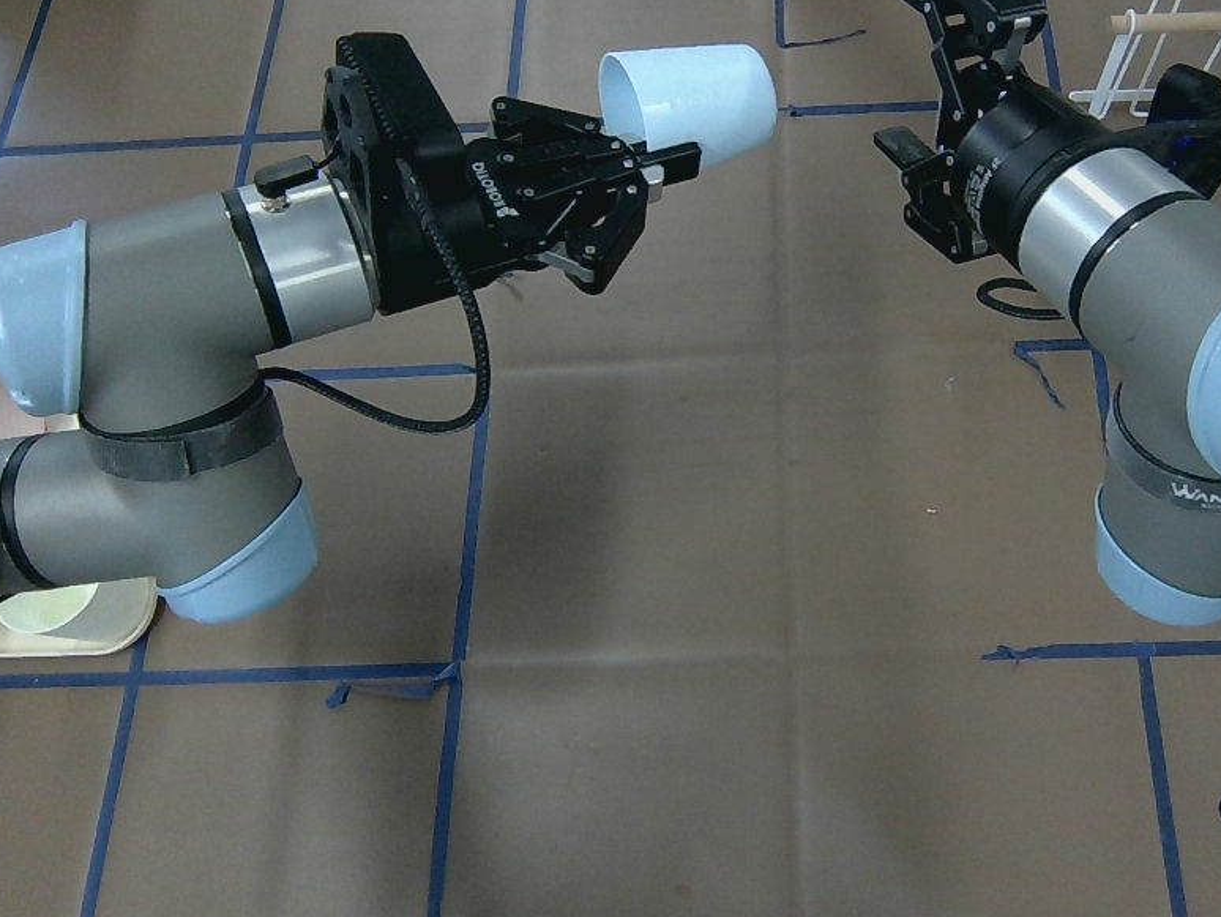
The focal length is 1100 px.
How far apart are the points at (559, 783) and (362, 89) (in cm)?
50.1
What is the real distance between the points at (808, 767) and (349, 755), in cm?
32.2
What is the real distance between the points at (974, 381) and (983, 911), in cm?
37.5
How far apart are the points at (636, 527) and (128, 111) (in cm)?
64.9
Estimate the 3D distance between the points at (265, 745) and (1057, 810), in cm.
55.0
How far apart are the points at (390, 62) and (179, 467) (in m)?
0.202
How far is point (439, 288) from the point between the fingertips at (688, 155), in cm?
15.9
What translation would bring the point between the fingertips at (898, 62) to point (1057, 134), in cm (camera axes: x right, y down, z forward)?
5.3, 7.0, -13.5
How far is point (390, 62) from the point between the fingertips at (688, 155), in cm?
17.5
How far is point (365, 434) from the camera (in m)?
0.877
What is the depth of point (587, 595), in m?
0.811
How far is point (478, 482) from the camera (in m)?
0.856
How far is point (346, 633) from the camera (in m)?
0.808
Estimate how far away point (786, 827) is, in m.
0.741
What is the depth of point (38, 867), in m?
0.753
